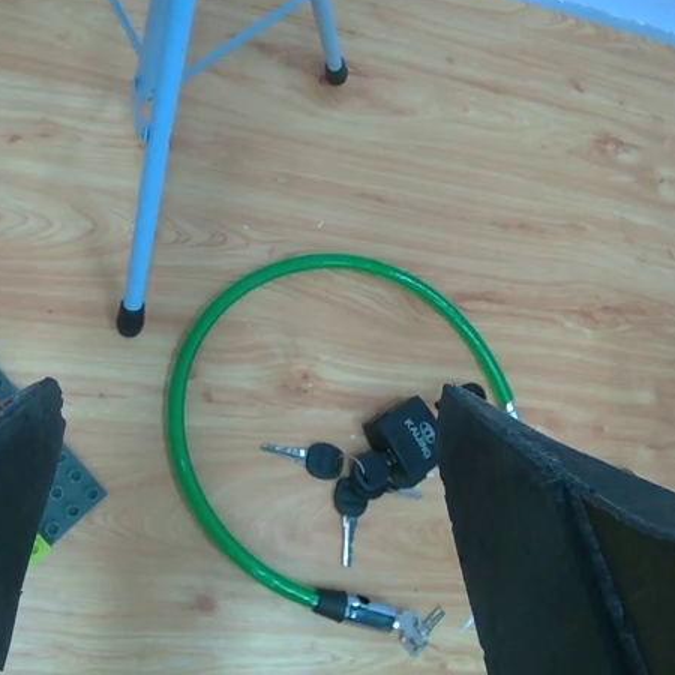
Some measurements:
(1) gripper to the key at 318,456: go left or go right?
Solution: Right
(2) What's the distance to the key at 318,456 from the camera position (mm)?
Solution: 481 millimetres
